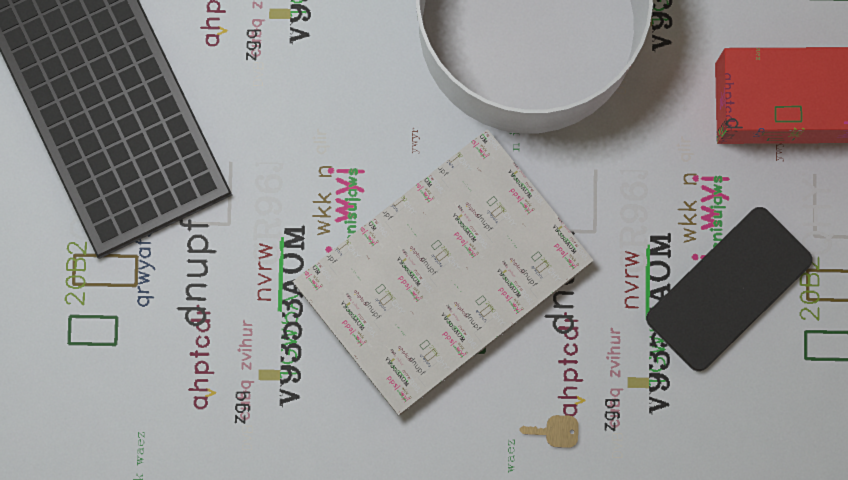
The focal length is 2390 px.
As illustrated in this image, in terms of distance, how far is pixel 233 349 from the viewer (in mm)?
2093

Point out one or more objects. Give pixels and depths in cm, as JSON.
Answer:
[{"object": "key", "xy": [557, 431], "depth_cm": 208.1}, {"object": "keyboard", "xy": [109, 116], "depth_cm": 210.2}]

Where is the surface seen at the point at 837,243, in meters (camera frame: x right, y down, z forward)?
(0.364, 0.003, 2.106)

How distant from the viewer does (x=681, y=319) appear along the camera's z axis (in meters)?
2.089

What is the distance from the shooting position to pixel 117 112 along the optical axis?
2.102 meters

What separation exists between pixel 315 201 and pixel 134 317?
188 mm

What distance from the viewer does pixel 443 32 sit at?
212.6 cm

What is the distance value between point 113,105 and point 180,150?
72 millimetres

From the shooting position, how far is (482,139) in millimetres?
2094

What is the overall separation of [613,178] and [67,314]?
1.622ft

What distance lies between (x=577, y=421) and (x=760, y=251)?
21.9cm

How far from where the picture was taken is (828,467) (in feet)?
6.827

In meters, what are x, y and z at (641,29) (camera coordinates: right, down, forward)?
(0.186, -0.180, 2.053)

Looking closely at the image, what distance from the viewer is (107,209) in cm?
209.4

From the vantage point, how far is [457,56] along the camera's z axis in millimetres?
2123
